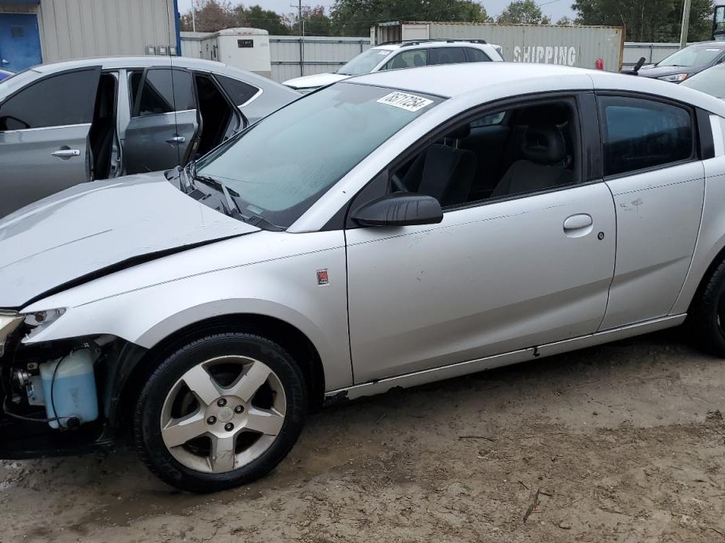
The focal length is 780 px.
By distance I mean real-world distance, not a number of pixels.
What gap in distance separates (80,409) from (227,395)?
21.8 inches

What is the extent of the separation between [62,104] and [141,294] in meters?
4.44

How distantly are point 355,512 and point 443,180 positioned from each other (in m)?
1.56

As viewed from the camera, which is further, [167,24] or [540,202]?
[167,24]

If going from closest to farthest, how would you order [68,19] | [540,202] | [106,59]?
[540,202]
[106,59]
[68,19]

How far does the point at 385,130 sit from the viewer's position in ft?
11.9

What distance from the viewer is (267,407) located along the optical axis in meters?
3.31

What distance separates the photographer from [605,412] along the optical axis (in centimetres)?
401

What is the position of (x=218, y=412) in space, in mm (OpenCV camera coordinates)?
(-577, 571, 3151)

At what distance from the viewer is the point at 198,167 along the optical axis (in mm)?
4284

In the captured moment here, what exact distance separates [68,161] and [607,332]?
473cm

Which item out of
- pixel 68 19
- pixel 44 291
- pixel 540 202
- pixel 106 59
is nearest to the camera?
pixel 44 291

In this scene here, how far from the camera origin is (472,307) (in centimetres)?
358

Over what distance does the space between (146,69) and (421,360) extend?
4.43 m

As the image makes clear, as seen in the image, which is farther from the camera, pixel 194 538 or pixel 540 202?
pixel 540 202

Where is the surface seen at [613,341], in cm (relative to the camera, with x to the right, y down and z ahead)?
(148, 42, 459)

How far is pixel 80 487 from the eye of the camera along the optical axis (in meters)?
3.38

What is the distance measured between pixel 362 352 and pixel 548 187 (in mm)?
1227

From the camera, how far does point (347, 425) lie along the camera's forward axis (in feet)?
12.8

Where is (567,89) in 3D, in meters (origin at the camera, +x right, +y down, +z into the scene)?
(1.01, -0.90, 3.88)

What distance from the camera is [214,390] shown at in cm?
310

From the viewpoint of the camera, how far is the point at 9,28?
1880cm

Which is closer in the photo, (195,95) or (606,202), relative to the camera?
(606,202)
